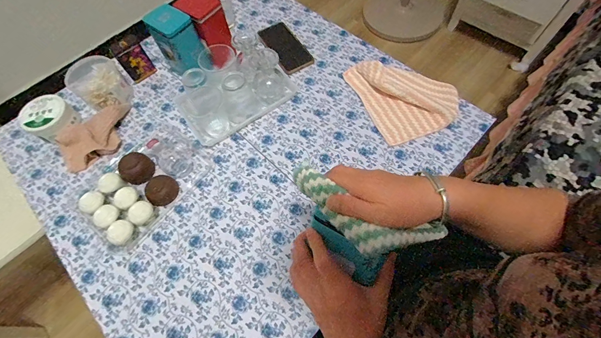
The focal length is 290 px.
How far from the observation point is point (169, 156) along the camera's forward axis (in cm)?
60.4

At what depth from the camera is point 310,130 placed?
622mm

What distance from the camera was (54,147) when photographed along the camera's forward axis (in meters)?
0.636

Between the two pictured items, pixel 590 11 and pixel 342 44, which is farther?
pixel 590 11

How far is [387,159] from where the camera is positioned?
0.582 metres

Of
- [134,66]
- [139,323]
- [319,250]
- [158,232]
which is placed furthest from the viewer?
[134,66]

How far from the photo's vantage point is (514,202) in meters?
0.299

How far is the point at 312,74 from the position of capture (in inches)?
27.22

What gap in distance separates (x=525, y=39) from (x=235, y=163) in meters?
1.540

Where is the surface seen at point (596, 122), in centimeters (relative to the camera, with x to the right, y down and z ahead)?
(69.9, -11.1, 68.4)

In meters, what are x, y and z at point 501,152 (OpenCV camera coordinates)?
(0.518, -0.042, 0.748)

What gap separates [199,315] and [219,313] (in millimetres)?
31

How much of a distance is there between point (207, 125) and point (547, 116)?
80.5 cm

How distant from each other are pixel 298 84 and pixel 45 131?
545 mm

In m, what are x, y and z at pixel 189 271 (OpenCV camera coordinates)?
(-0.191, 0.175, 0.502)

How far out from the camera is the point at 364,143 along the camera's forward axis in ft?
1.969

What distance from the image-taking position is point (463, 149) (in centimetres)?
58.2

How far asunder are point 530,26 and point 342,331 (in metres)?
1.629

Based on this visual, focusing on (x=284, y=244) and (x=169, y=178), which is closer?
(x=284, y=244)

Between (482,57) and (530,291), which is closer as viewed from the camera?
(530,291)

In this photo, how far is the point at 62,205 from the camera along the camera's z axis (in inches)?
22.53

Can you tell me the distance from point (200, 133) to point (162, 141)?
0.083 metres

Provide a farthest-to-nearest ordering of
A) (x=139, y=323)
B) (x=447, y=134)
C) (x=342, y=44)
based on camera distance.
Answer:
(x=342, y=44) → (x=447, y=134) → (x=139, y=323)
